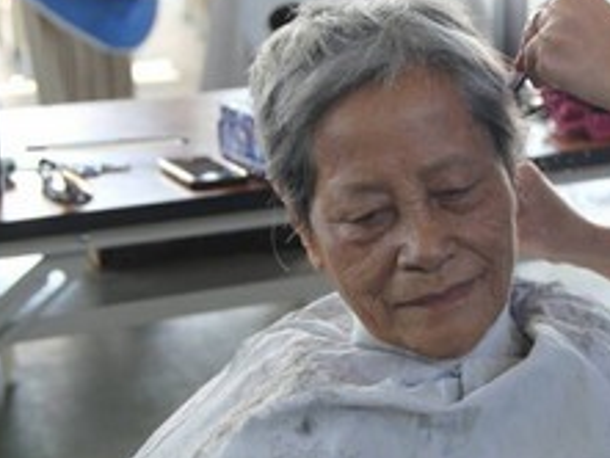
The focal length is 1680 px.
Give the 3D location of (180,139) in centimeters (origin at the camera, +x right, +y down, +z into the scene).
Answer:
(-20, -15, 282)

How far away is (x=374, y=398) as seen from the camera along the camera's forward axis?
143cm

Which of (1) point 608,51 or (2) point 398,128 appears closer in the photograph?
(1) point 608,51

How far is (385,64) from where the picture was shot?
1434 mm

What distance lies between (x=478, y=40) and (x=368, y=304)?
26cm

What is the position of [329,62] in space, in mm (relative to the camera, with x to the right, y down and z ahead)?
(21, -143, 1437)

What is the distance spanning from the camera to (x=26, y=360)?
397 cm

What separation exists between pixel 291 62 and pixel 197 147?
1.29 m

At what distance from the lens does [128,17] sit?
4112 millimetres

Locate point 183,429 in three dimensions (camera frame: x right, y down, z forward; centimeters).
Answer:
(-11, 18, 151)

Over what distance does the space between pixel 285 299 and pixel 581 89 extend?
1.54 meters

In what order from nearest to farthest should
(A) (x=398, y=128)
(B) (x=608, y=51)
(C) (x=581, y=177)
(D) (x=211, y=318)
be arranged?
(B) (x=608, y=51), (A) (x=398, y=128), (C) (x=581, y=177), (D) (x=211, y=318)

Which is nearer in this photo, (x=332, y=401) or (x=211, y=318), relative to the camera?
(x=332, y=401)

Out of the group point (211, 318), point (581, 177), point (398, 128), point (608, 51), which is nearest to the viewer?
point (608, 51)

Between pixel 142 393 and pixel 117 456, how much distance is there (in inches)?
11.9

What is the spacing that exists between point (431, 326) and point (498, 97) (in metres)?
0.21

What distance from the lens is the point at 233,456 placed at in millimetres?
1423

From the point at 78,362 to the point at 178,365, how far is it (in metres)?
0.24

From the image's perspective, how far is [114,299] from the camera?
8.44 ft

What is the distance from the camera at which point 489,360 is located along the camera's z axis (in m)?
1.53

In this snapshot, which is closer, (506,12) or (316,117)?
(316,117)

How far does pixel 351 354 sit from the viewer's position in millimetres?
1519

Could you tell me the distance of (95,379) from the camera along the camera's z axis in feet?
12.6
